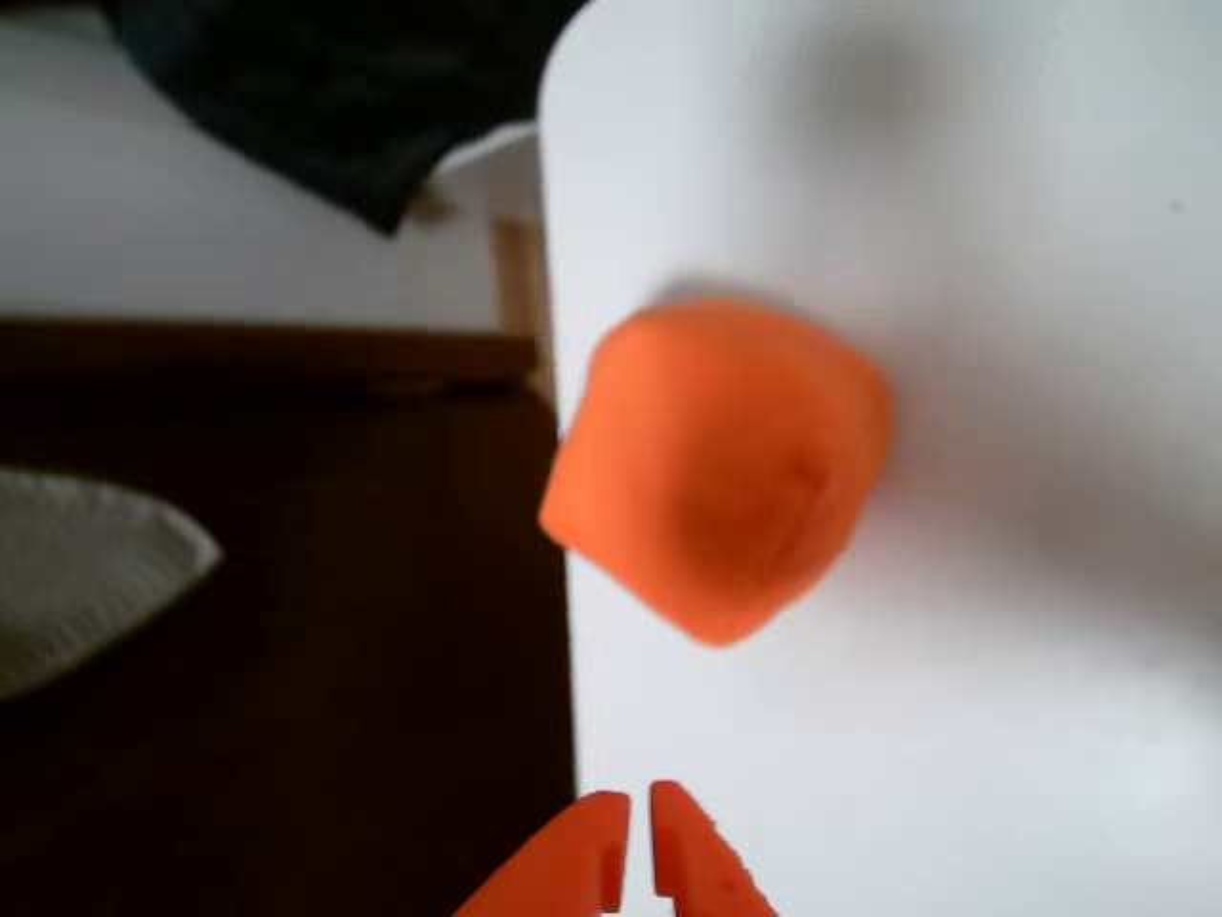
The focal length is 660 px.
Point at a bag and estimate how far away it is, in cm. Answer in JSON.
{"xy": [726, 465], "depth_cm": 15.8}
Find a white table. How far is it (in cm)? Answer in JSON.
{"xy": [1032, 726], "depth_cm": 17.3}
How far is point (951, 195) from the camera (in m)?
0.16
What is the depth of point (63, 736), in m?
0.42
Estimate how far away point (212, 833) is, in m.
0.45
